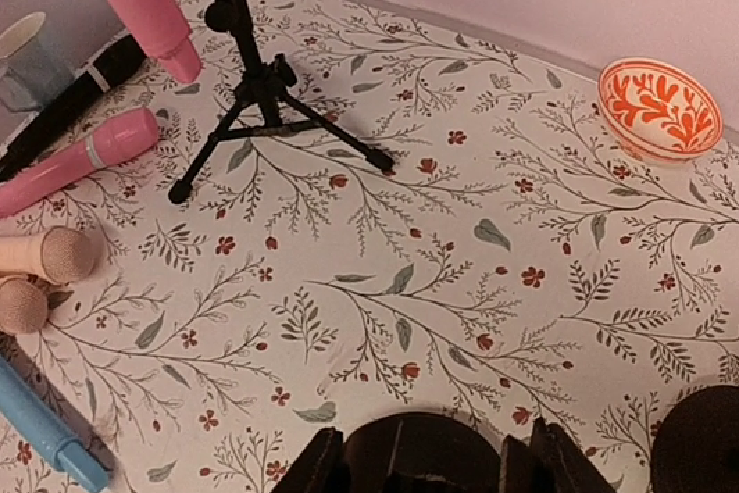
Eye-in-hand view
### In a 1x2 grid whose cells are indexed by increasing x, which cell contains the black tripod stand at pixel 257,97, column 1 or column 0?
Column 0

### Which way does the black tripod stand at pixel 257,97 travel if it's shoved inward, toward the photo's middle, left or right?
Right

